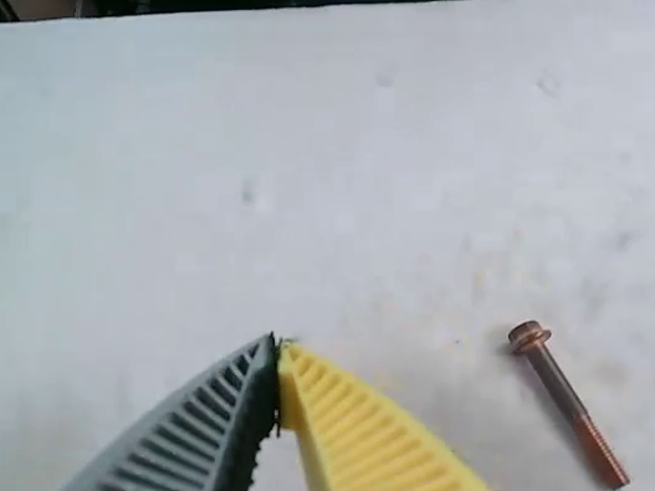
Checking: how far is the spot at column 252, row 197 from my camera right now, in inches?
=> 12.4 in
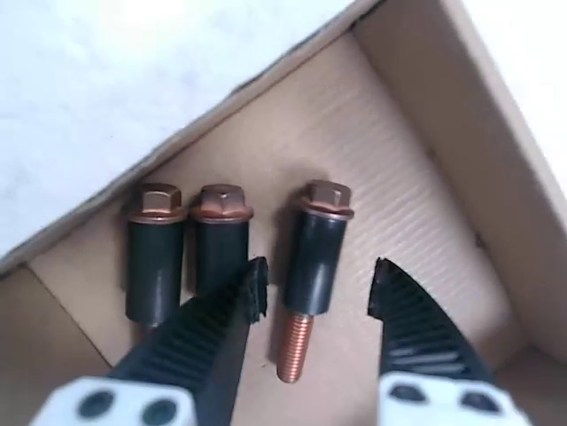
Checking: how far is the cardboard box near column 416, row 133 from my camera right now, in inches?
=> 6.0 in
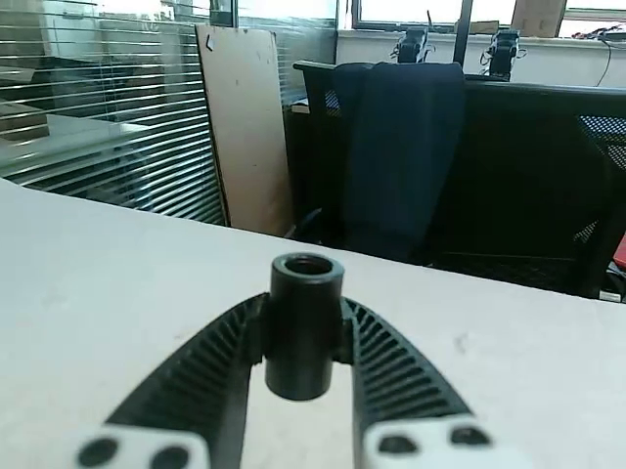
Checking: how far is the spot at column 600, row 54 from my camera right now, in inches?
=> 86.3 in
